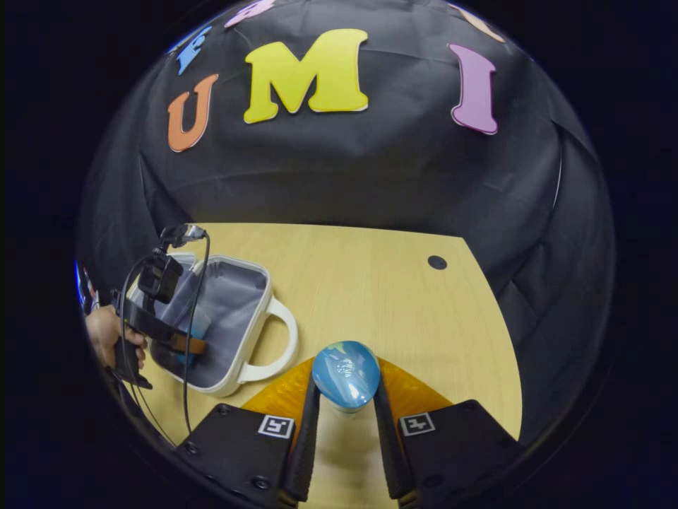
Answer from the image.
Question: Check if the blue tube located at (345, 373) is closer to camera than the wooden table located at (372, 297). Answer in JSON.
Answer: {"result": true}

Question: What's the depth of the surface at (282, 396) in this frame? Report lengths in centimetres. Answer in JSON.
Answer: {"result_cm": 9.0}

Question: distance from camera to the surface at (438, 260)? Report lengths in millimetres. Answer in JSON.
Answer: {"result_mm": 566}

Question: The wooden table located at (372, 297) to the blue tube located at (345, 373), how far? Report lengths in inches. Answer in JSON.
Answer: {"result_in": 14.4}

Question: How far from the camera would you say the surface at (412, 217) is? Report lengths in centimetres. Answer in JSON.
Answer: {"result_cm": 69.6}

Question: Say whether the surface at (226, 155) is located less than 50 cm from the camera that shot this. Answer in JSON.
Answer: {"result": false}

